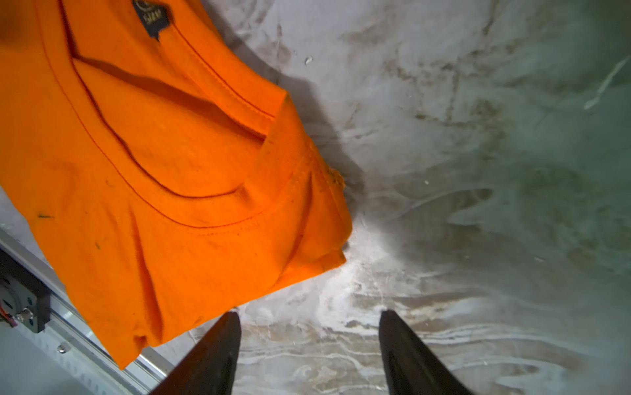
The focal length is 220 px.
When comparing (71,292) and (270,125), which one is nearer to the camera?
(270,125)

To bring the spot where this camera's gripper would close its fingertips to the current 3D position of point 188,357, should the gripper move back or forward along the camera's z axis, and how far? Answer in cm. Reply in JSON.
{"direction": "back", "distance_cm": 2.7}

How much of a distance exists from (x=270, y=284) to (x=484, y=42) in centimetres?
14.0

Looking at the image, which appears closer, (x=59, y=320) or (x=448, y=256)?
(x=448, y=256)

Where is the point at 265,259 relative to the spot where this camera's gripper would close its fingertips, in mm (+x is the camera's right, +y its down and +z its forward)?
(-25, -19, 22)

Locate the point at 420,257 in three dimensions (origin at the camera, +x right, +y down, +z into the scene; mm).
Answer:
(57, 30, 114)

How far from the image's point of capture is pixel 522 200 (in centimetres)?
9.5

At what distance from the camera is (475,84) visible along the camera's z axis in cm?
8.8

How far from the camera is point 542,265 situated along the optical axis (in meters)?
0.100

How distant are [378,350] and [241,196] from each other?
0.121 meters

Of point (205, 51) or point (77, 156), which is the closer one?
point (205, 51)

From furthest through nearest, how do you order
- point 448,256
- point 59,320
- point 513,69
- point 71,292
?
1. point 59,320
2. point 71,292
3. point 448,256
4. point 513,69

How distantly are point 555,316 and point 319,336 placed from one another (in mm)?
123

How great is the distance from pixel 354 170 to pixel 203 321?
0.454 ft

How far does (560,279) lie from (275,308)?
0.151 metres

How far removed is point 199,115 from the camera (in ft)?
0.352

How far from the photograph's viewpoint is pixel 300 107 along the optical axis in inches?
4.30

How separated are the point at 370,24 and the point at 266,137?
0.062m

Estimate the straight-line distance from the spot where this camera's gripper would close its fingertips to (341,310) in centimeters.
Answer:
4.8

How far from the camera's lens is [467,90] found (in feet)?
0.292

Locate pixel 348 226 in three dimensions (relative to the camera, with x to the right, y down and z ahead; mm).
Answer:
(18, 14, 106)

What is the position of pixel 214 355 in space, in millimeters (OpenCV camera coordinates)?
(-31, 48, 71)

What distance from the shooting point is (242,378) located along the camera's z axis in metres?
0.186

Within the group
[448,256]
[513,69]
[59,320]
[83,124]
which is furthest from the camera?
[59,320]

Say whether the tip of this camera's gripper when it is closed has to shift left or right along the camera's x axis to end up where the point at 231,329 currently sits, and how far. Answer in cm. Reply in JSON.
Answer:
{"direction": "left", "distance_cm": 3.1}

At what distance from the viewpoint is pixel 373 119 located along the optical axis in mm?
102

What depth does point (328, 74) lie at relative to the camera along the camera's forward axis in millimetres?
102
